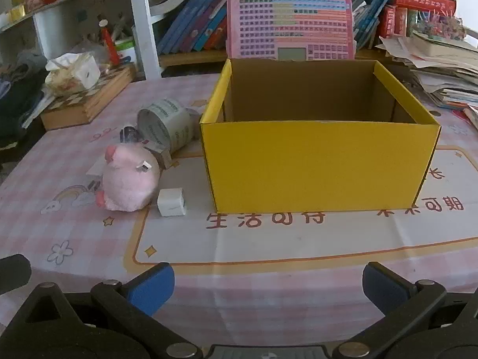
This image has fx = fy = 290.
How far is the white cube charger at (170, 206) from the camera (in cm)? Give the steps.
True size ≈ 3.3 cm
Endpoints: (170, 188), (171, 216)
Apparent size = √((171 - 170)² + (216 - 188)²) = 28 px
Depth = focal length · true size / apparent size = 290 · 3.3 / 28 = 34.2 cm
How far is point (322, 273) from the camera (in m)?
0.273
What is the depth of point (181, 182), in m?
0.377
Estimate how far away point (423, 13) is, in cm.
63.7
